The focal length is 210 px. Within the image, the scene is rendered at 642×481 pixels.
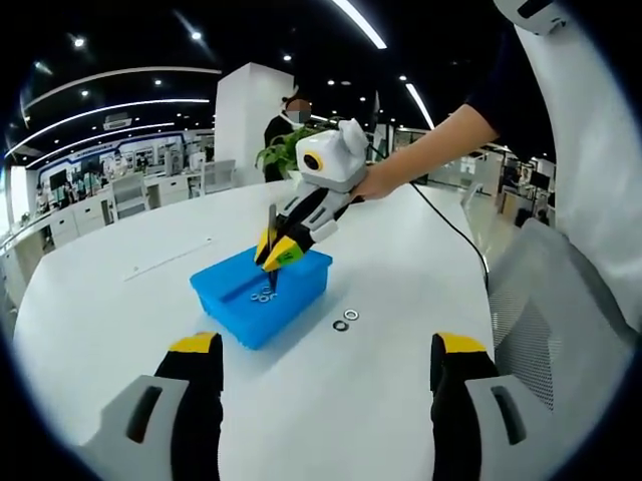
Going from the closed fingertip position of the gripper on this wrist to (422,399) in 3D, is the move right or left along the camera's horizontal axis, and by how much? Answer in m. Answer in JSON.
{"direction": "right", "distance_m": 0.090}

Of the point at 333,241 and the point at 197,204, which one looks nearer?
the point at 333,241

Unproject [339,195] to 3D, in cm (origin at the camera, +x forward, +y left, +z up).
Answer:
(24.8, -1.7, 5.4)

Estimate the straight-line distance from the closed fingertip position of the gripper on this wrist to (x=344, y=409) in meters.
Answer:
0.10

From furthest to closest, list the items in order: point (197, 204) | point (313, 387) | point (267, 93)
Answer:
1. point (267, 93)
2. point (197, 204)
3. point (313, 387)

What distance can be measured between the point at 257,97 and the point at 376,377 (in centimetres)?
359.9

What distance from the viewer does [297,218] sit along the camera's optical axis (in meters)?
0.27

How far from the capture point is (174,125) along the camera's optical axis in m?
3.90

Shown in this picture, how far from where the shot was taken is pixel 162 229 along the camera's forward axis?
1.657ft

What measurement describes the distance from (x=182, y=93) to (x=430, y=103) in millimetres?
5634

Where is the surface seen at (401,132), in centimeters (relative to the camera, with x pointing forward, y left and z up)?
(488.7, -205.6, 290.6)

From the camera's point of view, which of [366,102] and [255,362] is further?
[366,102]

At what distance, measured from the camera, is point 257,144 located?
293.7 cm

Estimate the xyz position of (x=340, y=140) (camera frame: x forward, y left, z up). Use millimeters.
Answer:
(219, -17, 113)

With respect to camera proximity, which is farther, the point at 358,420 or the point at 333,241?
the point at 333,241

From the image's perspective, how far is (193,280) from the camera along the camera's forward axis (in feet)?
0.75

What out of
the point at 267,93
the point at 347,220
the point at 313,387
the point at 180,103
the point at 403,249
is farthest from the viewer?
the point at 180,103

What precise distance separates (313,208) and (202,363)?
0.23 metres

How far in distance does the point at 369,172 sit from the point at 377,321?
0.643 feet

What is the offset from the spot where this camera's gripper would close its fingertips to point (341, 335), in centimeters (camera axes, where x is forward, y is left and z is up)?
(11.5, -1.6, -5.2)

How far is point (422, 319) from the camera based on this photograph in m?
0.25

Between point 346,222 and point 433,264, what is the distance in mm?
289

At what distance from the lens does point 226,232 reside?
19.79 inches

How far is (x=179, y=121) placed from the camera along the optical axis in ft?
12.84

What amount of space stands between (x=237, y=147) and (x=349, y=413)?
11.295ft

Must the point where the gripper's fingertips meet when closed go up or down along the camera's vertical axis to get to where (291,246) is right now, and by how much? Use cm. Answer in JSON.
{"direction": "up", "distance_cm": 5.3}

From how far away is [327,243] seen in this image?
1.553ft
